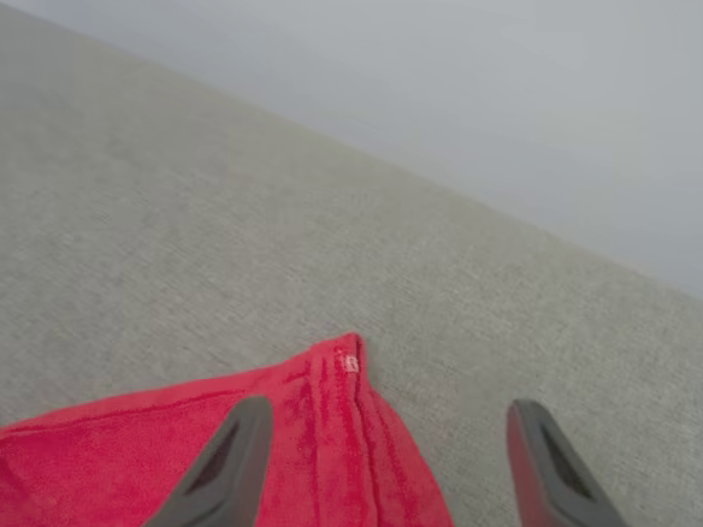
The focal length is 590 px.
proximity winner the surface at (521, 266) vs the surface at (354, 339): The surface at (354, 339)
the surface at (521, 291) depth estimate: 11.8 inches
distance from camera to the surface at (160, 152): 14.1 inches
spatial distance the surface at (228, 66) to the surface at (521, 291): 16.3 inches
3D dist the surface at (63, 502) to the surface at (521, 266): 9.3 inches
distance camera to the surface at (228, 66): 23.4 inches
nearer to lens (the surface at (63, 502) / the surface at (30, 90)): The surface at (63, 502)
